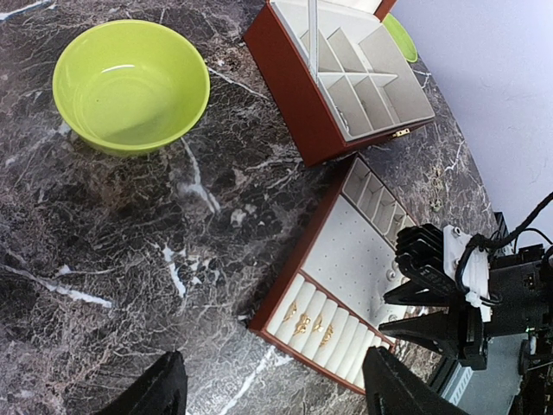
The off-center distance of the green bowl at (x=131, y=79) from the gripper centerline is 116 millimeters left.
Counting only the direction the gripper points, the green bowl at (x=131, y=79) is ahead of the jaw tips by 172 millimeters.
To line the gripper up with the green bowl at (x=131, y=79) in its own frame, it must move 98 millimeters up.
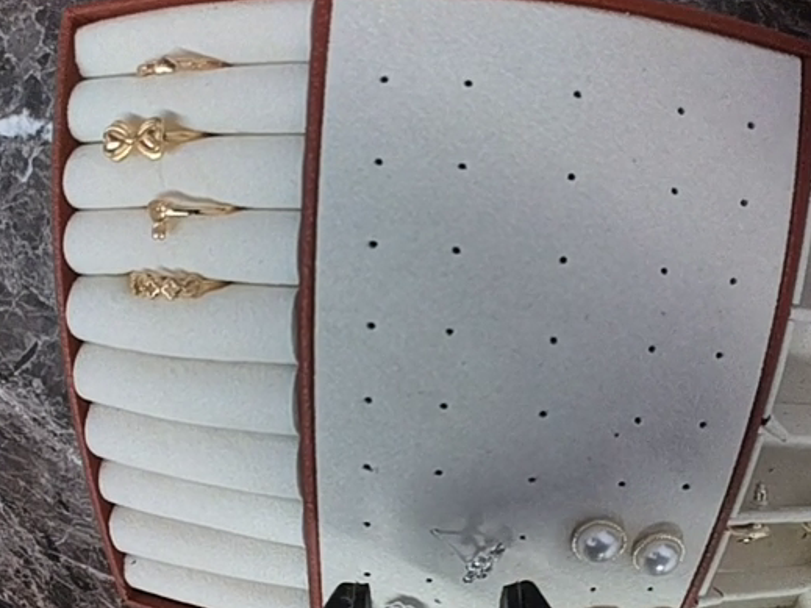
The off-center distance of the tiny silvery stud at (x=599, y=540) from the gripper centerline is 34 millimeters right.
Counting only the direction the gripper points, the tiny silvery stud at (x=599, y=540) is ahead of the jaw tips by 11 millimeters.
To line the gripper up with the tiny silvery stud at (x=599, y=540) in its own frame, it must move 5 millimeters up.
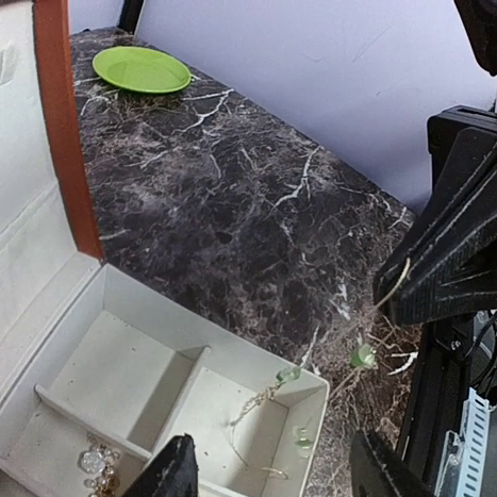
The off-center distance of the lid from the gripper centerline is 130 millimeters left.
Counting only the direction the gripper points, the lid is ahead of the jaw tips by 73 millimeters.
To line the gripper up with the lid in its own frame, it must move 34 millimeters up.
